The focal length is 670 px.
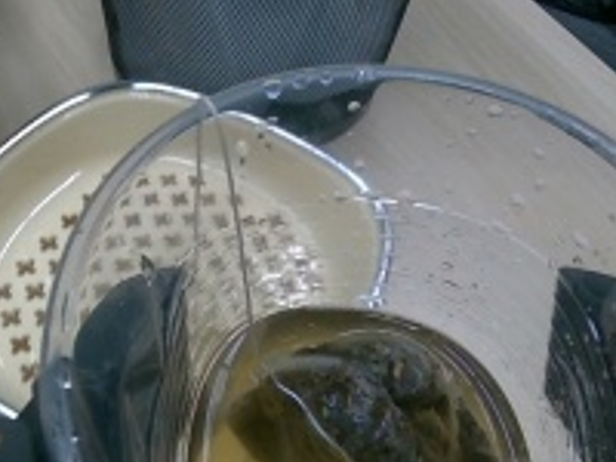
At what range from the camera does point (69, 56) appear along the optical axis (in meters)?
0.464

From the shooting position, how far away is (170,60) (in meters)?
0.393

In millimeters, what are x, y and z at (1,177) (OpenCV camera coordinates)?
(-109, -19, 238)

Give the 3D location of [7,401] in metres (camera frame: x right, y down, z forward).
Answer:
(-0.091, 0.052, 0.200)

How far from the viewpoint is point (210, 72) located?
39.1cm

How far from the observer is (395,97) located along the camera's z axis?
118 millimetres

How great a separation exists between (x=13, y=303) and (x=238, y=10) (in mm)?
200

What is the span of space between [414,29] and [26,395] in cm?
43.5

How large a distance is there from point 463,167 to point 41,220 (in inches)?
7.05

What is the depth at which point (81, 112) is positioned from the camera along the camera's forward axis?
258 millimetres

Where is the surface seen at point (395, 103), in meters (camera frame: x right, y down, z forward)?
(0.015, -0.022, 0.119)

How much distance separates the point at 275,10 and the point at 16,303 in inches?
8.18

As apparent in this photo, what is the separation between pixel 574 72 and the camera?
54.7 centimetres

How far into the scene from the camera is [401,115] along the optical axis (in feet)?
0.398

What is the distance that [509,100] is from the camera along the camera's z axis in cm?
11.1

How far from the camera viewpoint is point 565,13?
1.766 metres
